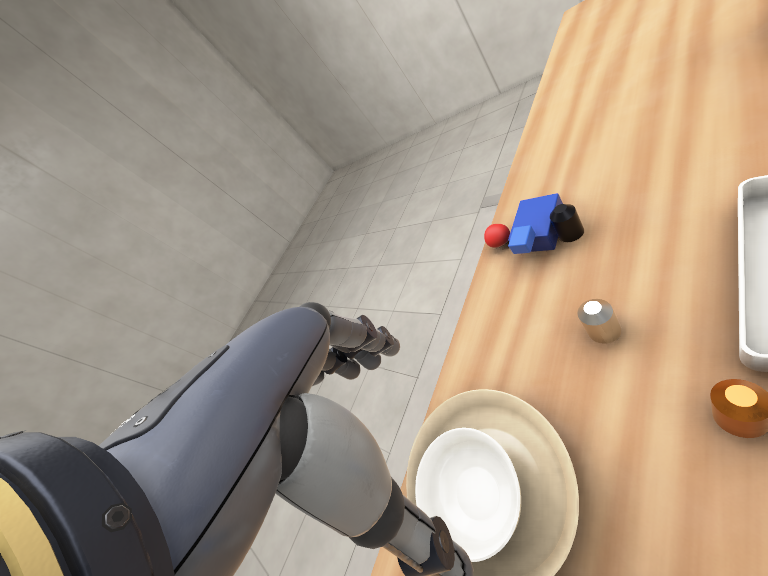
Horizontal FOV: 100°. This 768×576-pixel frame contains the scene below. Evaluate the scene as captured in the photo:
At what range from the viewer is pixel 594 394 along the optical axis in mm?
297

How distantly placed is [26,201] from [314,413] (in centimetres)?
333.4

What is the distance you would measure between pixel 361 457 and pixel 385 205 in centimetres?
261.3

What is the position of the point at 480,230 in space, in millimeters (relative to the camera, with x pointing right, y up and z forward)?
(500, 298, 1679)

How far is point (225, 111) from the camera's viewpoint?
3135 mm

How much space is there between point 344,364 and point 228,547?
5.99 inches

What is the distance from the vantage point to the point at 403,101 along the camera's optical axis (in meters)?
2.777

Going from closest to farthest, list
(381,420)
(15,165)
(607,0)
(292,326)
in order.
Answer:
(292,326) → (607,0) → (381,420) → (15,165)

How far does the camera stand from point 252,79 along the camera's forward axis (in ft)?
10.598

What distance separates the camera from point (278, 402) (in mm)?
89

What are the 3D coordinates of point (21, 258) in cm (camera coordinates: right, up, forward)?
(-249.8, 20.3, 223.4)

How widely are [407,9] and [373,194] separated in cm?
127.6

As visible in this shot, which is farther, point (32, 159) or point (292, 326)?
point (32, 159)

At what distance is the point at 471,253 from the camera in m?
1.630

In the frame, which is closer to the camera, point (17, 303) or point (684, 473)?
point (684, 473)

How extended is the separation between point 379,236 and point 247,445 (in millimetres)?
2361

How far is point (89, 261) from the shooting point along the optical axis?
247.0cm

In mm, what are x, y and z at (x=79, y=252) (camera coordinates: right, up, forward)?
(-2285, 266, 2432)

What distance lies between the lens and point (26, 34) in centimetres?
225.1

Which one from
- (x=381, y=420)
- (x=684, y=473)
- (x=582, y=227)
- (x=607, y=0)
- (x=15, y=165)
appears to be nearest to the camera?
(x=684, y=473)

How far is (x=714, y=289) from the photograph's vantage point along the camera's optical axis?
282 mm

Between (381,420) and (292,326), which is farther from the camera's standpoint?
(381,420)

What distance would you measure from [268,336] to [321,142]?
155.24 inches
